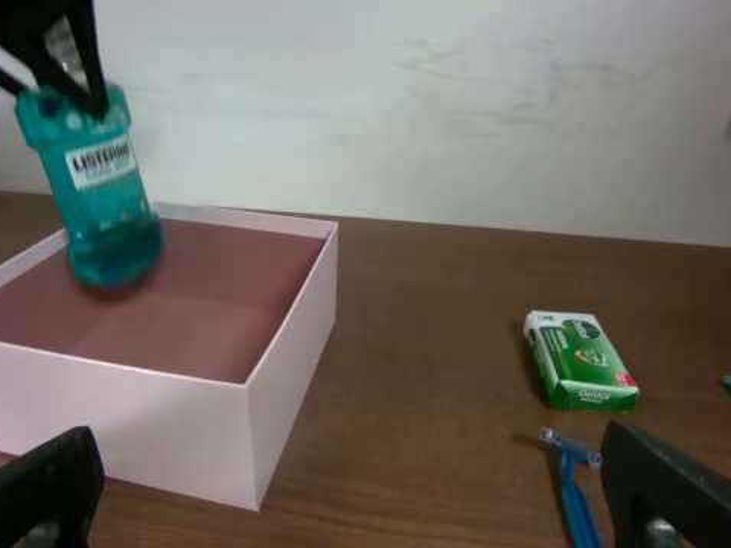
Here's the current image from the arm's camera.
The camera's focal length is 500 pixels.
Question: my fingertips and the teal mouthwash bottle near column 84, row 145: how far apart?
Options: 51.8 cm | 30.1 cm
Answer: 30.1 cm

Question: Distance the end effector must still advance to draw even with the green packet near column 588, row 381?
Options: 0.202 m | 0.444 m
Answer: 0.202 m

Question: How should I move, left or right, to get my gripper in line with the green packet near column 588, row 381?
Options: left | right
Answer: right

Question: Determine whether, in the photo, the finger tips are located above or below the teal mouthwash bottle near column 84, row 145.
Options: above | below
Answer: below

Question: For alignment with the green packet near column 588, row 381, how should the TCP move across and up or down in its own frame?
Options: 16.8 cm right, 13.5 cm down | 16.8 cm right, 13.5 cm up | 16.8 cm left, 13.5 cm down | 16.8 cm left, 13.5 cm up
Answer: 16.8 cm right, 13.5 cm down

